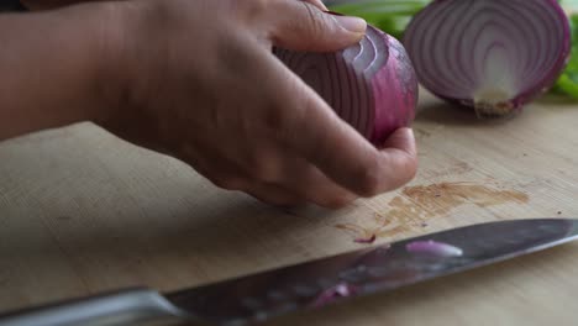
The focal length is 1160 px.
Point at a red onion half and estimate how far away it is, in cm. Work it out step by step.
Location: (362, 83)
Opposite edges: (276, 48), (415, 106)
Span in pixels = √((415 - 276)² + (106 - 48)²) = 151 px
Actual span ≈ 6.3 cm
Distance from the camera = focal length × actual span / span in pixels = 1160 × 6.3 / 151 = 48.4 cm
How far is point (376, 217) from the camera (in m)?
0.483
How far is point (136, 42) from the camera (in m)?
0.421
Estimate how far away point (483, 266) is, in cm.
44.1
